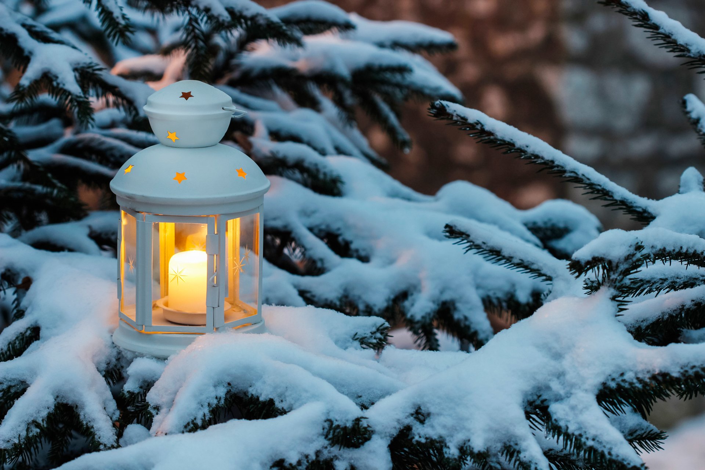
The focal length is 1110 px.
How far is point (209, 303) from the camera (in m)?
0.92
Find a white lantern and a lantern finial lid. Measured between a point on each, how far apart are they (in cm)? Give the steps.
White lantern: pixel (188, 226), depth ≈ 98.4 cm
Lantern finial lid: pixel (189, 114), depth ≈ 90.5 cm
Gap across the image ≈ 9.2 cm
Depth gap = 98.4 - 90.5 = 7.9 cm
Straight-line distance = √(gap across the image² + depth gap²) = √(9.2² + 7.9²) = 12.1 cm
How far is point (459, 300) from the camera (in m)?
1.14
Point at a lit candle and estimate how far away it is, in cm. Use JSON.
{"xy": [188, 281], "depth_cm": 94.3}
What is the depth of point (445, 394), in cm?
77.1
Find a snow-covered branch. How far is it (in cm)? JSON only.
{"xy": [543, 158], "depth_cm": 85.9}
